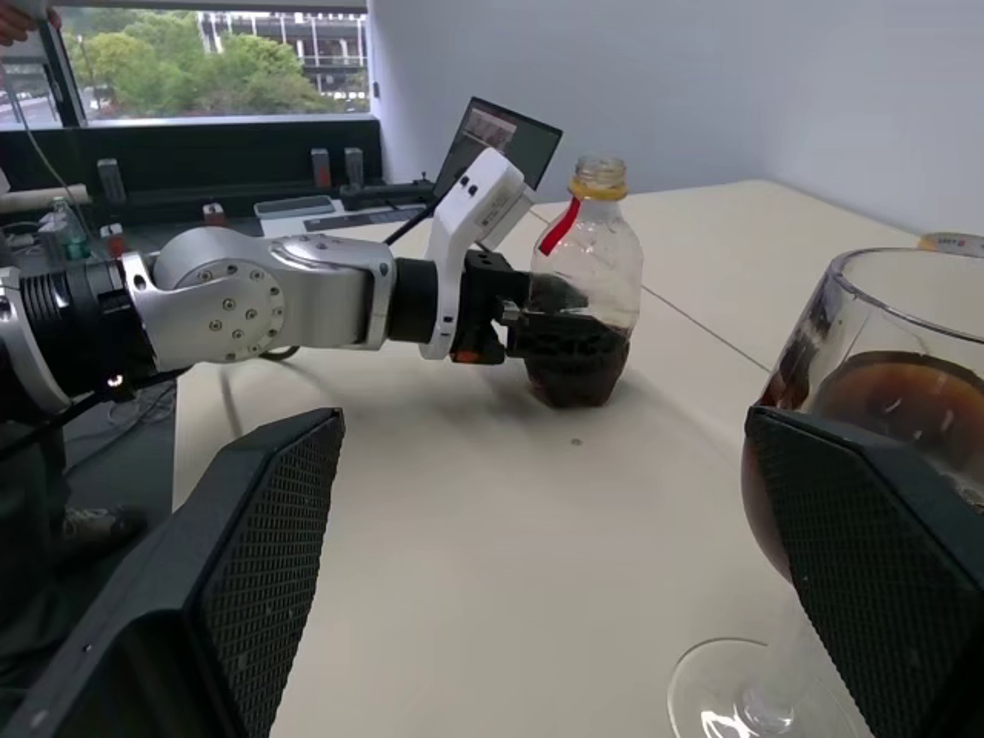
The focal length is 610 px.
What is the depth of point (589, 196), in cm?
34.4
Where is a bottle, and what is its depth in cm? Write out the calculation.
Position in the image: (586, 272)
Edge pixels: (571, 407), (601, 158)
Span in pixels = √((601 - 571)² + (407 - 158)²) = 251 px
Actual span ≈ 15.5 cm
Distance = focal length × actual span / span in pixels = 610 × 15.5 / 251 = 37.7 cm
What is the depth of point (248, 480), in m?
0.07
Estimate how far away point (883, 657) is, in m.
0.07
